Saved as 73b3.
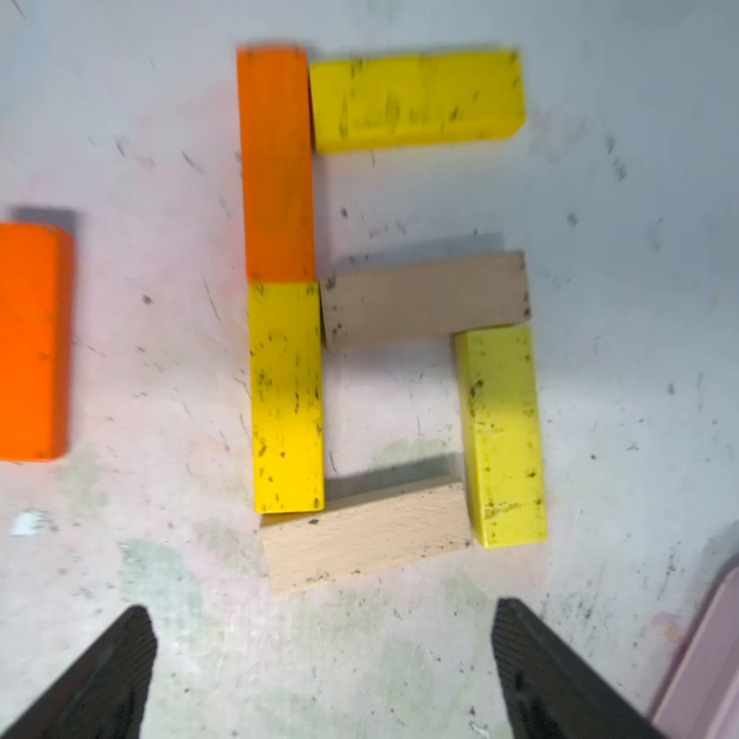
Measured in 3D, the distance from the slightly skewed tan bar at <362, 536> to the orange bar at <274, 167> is 14.7 centimeters.
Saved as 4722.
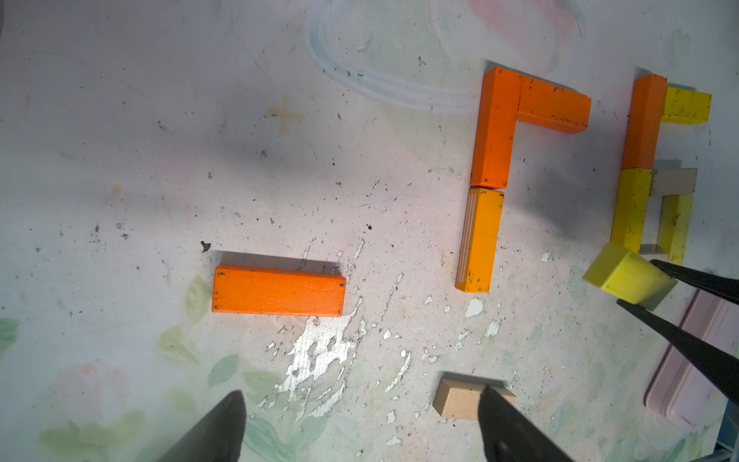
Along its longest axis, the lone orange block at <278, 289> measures 8.8 centimeters.
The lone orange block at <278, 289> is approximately 3.0 centimeters in width.
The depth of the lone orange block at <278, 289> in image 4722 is 18.1 centimeters.
